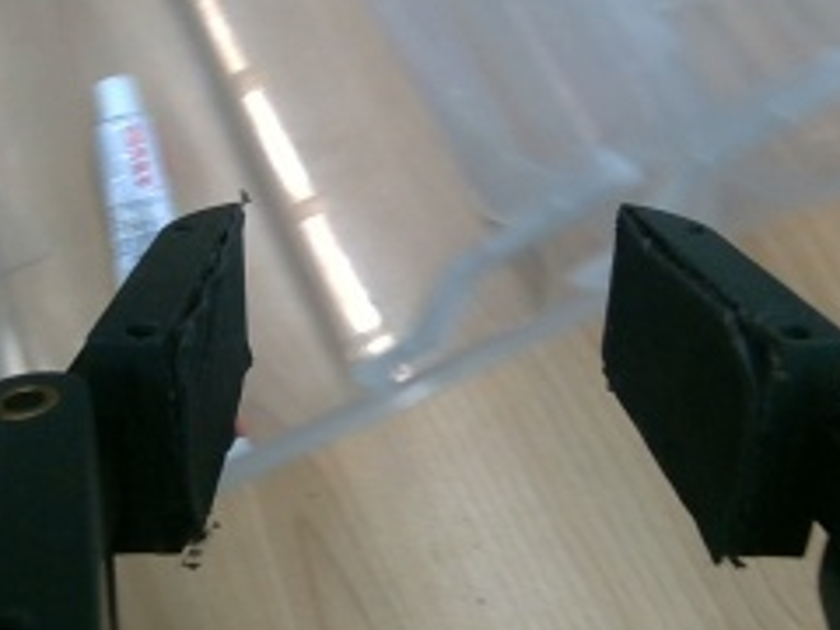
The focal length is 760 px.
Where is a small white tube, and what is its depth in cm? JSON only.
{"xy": [134, 180], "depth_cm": 26.7}
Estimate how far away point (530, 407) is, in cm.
25.6
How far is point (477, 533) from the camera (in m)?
0.240
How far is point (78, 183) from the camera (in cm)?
26.5
